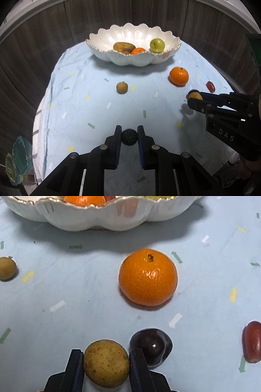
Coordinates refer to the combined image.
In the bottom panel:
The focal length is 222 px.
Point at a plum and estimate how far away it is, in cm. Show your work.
Location: (151, 343)
Endpoints: (138, 331), (165, 359)
Size in the image = √((165 - 138)² + (359 - 331)²) = 39 px
Real size ≈ 2.6 cm
Depth = focal length · real size / size in the image = 222 · 2.6 / 39 = 14.8 cm
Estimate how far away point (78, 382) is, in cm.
9.4
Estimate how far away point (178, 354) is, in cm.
15.1
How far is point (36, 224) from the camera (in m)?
0.247
